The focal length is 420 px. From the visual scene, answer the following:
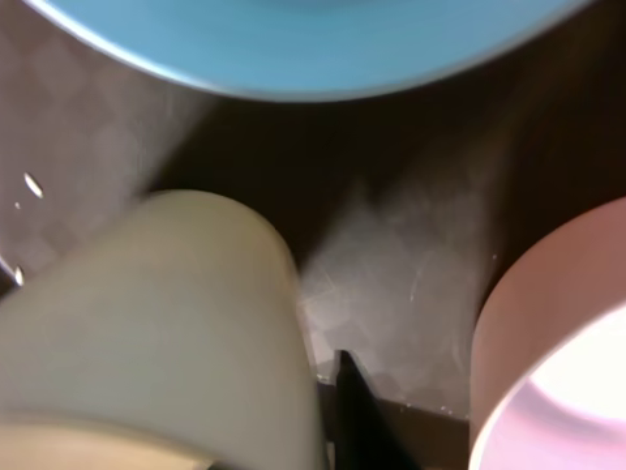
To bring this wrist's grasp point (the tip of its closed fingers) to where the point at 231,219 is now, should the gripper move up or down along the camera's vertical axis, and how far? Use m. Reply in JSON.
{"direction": "up", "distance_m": 0.038}

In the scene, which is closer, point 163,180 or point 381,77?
point 381,77

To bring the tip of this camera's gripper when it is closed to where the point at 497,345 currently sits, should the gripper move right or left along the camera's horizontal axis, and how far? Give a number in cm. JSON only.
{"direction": "right", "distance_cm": 4.6}

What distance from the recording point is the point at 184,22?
7.1 cm

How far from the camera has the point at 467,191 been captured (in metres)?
0.114

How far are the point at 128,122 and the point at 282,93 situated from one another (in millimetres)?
70

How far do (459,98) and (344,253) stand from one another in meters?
0.053

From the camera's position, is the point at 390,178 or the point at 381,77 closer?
the point at 381,77

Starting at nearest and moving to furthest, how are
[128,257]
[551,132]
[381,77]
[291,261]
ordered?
1. [381,77]
2. [128,257]
3. [551,132]
4. [291,261]

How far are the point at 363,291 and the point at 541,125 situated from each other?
67 millimetres

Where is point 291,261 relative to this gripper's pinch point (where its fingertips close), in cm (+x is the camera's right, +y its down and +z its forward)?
(-0.6, -2.6, 3.3)

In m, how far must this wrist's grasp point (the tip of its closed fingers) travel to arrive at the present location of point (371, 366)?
0.055

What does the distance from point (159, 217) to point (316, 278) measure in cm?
5.0

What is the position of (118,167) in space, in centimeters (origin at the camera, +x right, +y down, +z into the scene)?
(-5.6, -1.9, 12.1)

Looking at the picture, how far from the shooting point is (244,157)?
116 mm

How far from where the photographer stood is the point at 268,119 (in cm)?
11.1

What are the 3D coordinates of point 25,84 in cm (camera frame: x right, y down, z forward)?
(-7.7, -4.1, 11.3)

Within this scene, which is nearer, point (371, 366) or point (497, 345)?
point (497, 345)

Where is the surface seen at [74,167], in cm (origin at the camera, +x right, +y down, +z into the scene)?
(-6.9, -2.0, 12.3)

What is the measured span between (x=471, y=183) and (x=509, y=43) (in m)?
0.061

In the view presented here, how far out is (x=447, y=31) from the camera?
0.066 metres

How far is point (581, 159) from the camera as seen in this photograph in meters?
0.108

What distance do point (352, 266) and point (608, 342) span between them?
83 mm

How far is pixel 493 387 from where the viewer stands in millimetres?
95

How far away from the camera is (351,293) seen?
0.133 metres

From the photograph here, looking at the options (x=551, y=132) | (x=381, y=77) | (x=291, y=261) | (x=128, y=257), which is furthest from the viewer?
(x=291, y=261)

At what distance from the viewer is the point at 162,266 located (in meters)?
0.083
